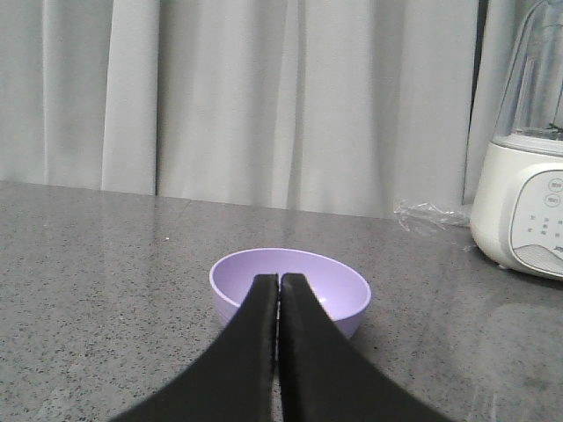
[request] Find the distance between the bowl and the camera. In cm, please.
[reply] 39.5 cm
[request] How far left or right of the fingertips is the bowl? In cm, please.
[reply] 5.9 cm to the right
